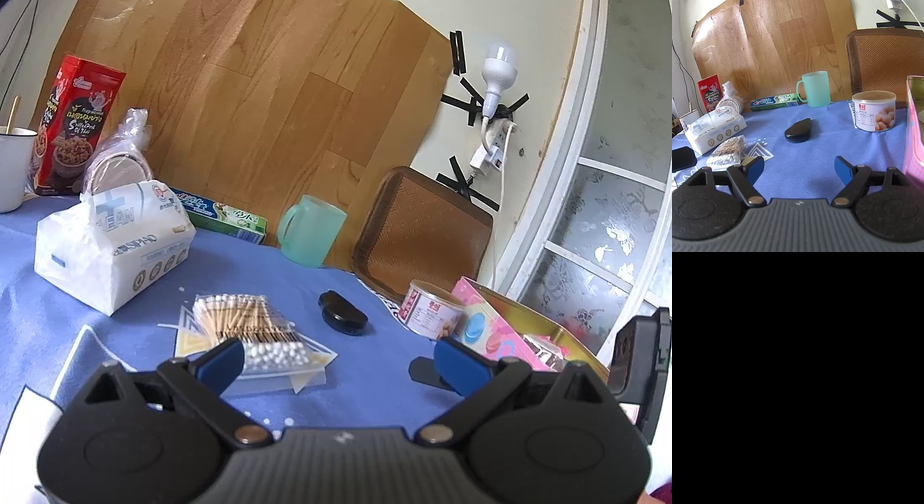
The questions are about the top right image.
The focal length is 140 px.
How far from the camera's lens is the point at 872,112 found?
0.212m

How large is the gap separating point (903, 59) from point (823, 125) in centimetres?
36.9

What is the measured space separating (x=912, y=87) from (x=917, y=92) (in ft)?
0.062

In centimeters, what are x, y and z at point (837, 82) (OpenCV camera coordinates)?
(13.8, -15.4, 47.9)

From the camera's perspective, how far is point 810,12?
0.381m

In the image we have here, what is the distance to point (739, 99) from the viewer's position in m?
0.504

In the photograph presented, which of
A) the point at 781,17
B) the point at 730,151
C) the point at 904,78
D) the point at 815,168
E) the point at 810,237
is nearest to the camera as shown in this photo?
the point at 810,237

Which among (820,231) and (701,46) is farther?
(701,46)

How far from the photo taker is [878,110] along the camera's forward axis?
0.676 ft

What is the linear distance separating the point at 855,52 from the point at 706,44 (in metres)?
0.658

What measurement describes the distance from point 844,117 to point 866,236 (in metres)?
0.280

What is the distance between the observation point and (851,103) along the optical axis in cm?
38.9

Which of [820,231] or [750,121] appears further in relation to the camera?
[750,121]

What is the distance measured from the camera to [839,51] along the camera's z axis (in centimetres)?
43.2

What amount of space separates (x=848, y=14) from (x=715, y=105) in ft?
1.962

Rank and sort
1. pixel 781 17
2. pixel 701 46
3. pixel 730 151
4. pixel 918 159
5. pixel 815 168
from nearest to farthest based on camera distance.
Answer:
1. pixel 918 159
2. pixel 815 168
3. pixel 730 151
4. pixel 781 17
5. pixel 701 46

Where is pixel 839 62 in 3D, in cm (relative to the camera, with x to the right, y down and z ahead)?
(14.2, -21.9, 44.8)

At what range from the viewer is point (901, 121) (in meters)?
0.222

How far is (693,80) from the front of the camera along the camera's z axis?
0.647m

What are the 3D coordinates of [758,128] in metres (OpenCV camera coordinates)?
(-0.098, 0.007, 0.354)

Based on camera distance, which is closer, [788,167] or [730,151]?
[788,167]

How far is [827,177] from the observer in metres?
0.164

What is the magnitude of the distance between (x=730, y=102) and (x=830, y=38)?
1.308 ft
